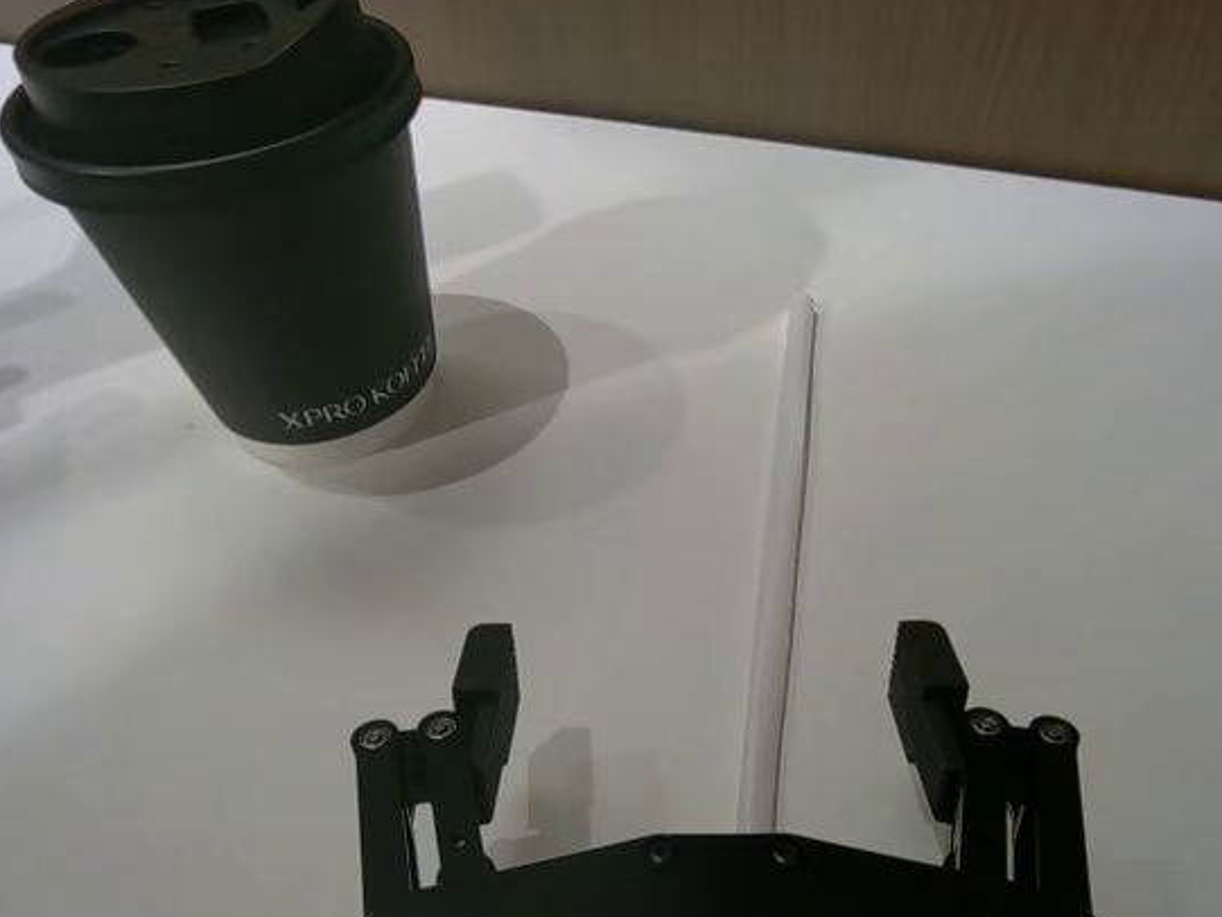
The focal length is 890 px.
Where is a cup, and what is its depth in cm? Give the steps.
Location: (238, 213)
Edges: (80, 225), (419, 206)
Size in the image = sqrt((419 - 80)**2 + (225 - 206)**2) = 340 px
Real size ~ 7.3 cm
Depth = focal length * real size / size in the image = 890 * 7.3 / 340 = 19.1 cm
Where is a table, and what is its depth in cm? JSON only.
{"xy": [1098, 330], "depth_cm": 28.0}
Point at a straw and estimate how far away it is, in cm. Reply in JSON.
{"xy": [789, 509], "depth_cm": 23.5}
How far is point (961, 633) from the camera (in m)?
0.208
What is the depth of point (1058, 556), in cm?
22.2
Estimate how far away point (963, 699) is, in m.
0.158
